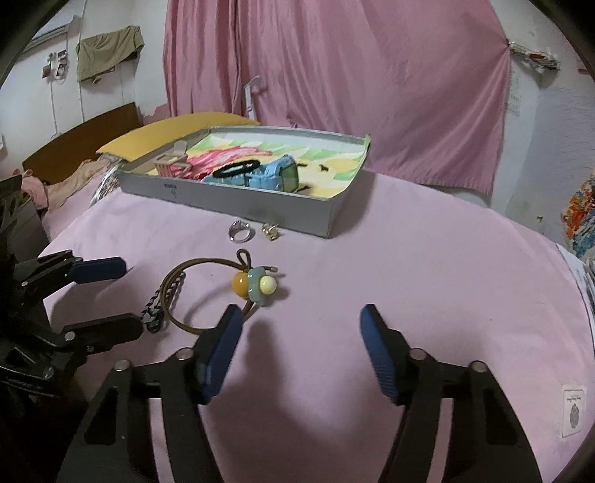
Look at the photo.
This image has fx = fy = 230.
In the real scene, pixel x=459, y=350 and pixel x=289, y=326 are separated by 11.7 centimeters, point to point.
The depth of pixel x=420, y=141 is 103.3 centimeters.
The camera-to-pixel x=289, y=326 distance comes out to 13.4 centimeters.
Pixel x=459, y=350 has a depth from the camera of 11.4 centimeters.
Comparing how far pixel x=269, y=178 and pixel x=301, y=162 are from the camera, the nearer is pixel x=269, y=178.
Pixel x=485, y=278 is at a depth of 15.9 centimeters.
